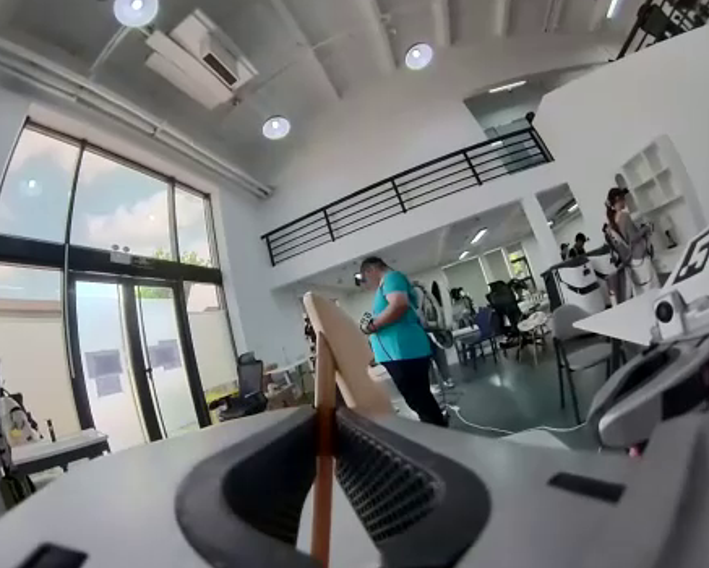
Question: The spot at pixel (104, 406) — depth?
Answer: 1.74 m

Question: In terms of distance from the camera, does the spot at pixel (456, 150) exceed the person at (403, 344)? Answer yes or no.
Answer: yes

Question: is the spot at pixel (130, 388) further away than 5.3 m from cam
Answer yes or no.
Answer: no

